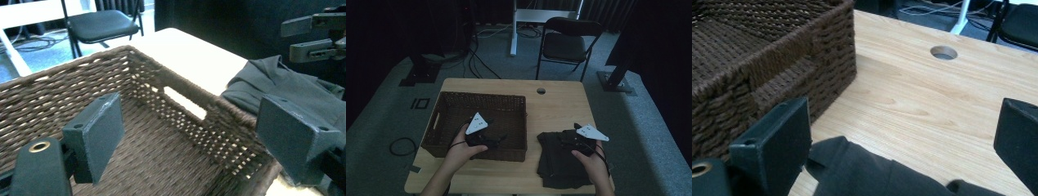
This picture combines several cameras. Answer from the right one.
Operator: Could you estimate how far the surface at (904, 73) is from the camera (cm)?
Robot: 37.9 cm
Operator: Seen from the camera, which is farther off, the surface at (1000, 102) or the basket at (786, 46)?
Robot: the surface at (1000, 102)
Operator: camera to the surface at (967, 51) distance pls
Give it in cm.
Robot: 42.9 cm
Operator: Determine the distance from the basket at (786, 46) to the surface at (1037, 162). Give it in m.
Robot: 0.208 m
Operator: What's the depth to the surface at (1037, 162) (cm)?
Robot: 7.1 cm
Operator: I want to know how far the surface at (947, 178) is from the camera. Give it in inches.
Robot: 9.5 in
